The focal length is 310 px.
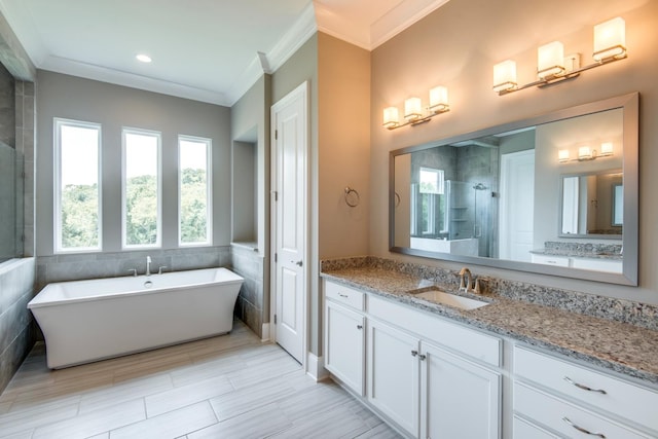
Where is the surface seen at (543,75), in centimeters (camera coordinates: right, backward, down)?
(111, -158, -75)

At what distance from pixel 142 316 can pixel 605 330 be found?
3.48 meters

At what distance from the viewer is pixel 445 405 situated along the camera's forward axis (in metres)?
1.55

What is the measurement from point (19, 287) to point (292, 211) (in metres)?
2.51

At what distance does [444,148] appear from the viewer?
218 cm

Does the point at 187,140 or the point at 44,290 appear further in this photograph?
the point at 187,140

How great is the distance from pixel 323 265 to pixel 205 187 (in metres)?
2.54

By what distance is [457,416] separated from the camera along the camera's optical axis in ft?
4.92

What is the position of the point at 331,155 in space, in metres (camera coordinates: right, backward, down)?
(0.02, -2.56, -0.53)

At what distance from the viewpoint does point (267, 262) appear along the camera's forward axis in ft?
10.7

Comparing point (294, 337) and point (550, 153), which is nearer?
point (550, 153)

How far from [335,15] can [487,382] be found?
2704 mm

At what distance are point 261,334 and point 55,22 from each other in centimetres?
341

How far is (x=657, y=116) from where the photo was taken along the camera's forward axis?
1.30m

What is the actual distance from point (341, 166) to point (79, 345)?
2.83 metres

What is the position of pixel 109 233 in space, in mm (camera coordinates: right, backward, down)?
(-2574, -3580, 169)

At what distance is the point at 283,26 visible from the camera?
2662 millimetres

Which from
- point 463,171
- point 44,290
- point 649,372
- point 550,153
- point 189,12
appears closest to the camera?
point 649,372

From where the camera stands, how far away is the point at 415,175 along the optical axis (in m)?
2.41

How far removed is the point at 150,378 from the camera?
101 inches

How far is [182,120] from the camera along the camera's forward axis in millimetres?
4016

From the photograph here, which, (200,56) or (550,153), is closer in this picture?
(550,153)

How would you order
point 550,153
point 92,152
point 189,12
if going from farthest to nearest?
1. point 92,152
2. point 189,12
3. point 550,153
